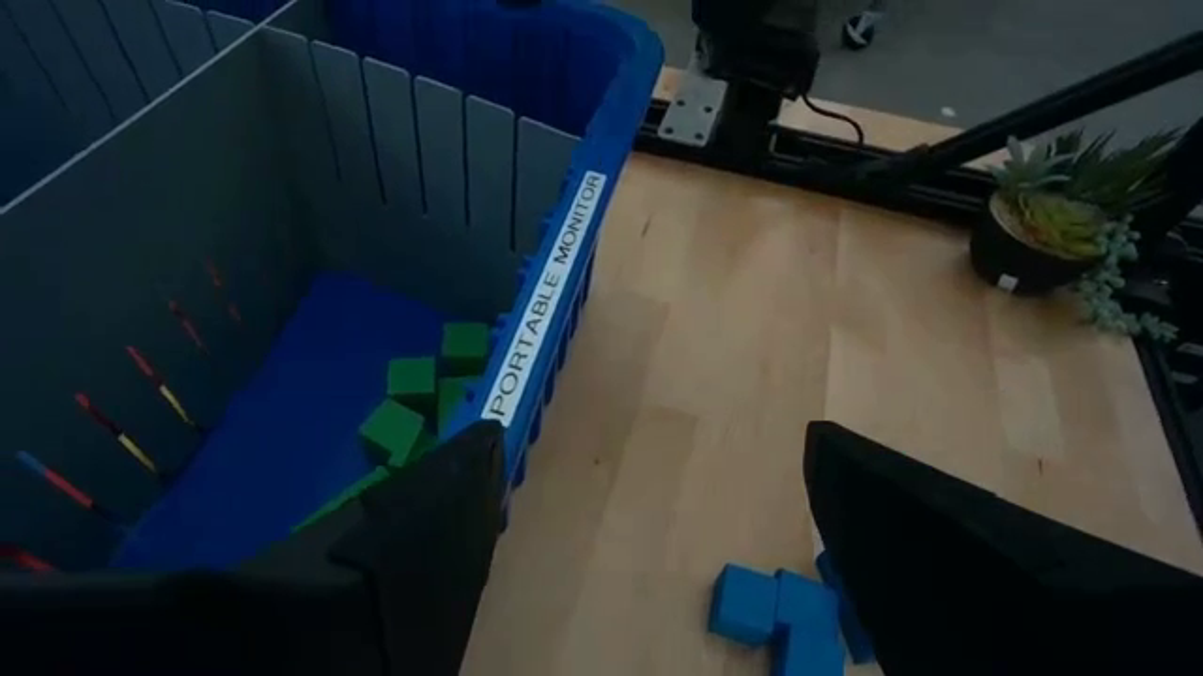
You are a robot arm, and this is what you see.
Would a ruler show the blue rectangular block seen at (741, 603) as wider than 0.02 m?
Yes.
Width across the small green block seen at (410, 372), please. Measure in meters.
0.029 m.
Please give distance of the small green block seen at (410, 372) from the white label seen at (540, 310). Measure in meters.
0.208 m.
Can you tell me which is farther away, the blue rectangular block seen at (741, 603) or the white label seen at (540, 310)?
The blue rectangular block.
